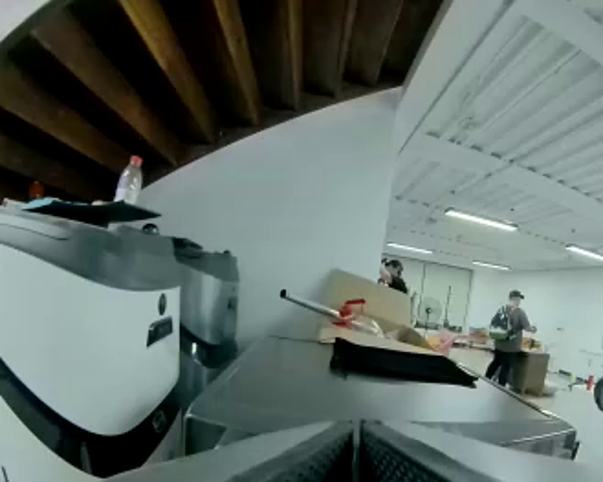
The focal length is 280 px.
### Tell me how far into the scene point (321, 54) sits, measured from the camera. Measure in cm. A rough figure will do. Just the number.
140

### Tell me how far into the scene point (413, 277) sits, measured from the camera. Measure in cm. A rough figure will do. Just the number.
436

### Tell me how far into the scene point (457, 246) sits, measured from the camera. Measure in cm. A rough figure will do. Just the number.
427

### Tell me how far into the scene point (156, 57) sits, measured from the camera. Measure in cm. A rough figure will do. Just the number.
98

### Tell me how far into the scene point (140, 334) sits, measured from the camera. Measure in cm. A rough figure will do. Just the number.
53

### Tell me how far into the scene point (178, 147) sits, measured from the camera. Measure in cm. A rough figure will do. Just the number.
168

